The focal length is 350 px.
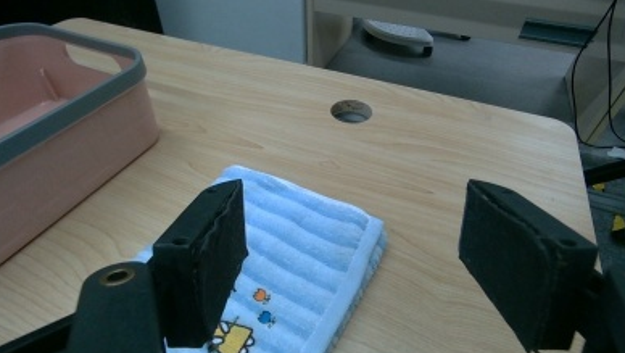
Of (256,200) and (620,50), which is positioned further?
(620,50)

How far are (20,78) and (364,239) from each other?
1.365 ft

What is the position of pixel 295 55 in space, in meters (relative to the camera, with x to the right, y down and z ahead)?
(-0.073, -0.532, 1.550)

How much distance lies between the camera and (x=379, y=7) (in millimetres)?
1317

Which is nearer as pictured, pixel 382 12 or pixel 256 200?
pixel 256 200

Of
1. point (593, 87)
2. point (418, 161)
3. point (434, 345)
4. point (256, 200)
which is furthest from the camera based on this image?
point (593, 87)

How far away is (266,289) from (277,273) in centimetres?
1.4

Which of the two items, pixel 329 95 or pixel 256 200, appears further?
pixel 329 95

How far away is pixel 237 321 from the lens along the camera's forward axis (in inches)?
8.80

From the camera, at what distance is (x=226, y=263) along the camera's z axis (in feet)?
0.270

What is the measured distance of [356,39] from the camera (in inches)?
76.52

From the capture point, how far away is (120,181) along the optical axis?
1.093 feet

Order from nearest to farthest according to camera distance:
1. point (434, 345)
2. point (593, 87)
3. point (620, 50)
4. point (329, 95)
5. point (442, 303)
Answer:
1. point (434, 345)
2. point (442, 303)
3. point (329, 95)
4. point (620, 50)
5. point (593, 87)

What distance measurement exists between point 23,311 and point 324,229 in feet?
0.706

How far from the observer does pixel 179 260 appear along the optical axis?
66mm

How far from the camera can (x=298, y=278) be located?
0.246m

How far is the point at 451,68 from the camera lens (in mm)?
1714

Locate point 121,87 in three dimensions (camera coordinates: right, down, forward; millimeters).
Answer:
(-163, -76, 304)

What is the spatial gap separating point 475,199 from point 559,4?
4.420 ft

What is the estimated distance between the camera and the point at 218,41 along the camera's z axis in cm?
163.4

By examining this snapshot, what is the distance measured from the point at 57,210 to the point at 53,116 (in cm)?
8.2

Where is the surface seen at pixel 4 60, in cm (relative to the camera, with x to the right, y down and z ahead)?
(-32.5, -12.2, 37.9)

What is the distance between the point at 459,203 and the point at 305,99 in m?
0.224
